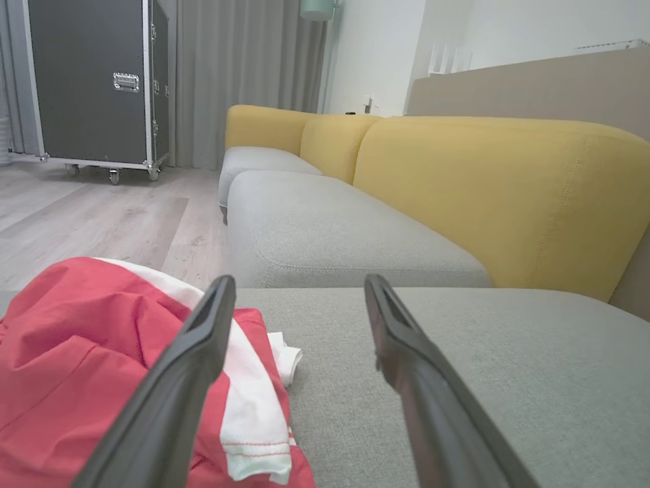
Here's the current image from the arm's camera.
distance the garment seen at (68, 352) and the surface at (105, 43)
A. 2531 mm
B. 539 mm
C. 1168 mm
A. 2531 mm
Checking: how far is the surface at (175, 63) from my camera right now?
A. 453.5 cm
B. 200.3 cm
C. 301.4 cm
C. 301.4 cm
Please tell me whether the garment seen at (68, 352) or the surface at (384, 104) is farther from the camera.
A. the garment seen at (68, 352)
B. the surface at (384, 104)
B. the surface at (384, 104)
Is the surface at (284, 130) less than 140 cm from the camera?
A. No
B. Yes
A. No
